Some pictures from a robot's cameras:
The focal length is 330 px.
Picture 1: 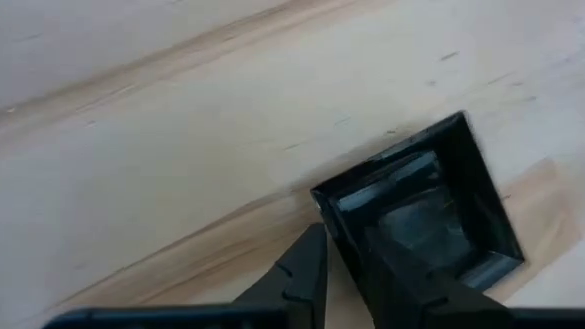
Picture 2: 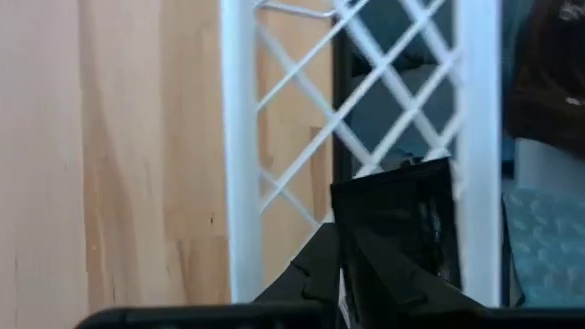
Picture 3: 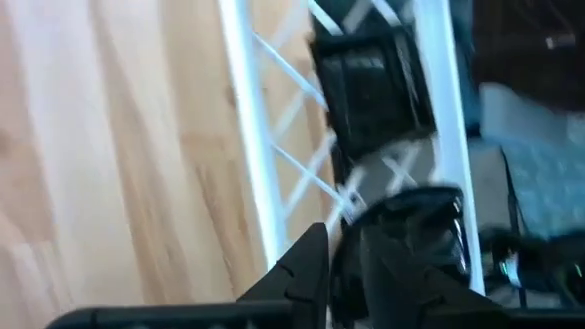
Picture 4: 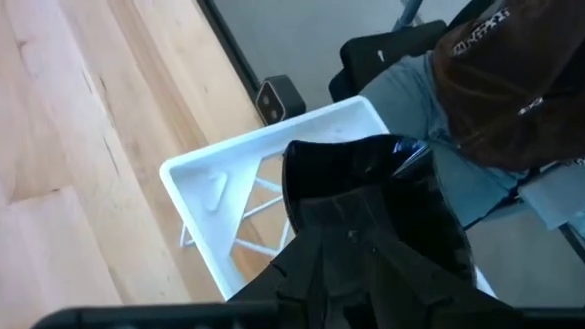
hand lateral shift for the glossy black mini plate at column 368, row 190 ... 0.7 inches to the right
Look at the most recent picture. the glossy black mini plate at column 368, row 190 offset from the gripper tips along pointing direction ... 3.1 inches
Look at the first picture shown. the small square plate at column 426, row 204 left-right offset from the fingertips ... 1.2 inches to the right
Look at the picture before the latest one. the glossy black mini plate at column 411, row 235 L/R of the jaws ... right
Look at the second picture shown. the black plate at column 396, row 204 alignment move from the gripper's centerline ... 0.7 inches to the right, 0.3 inches up
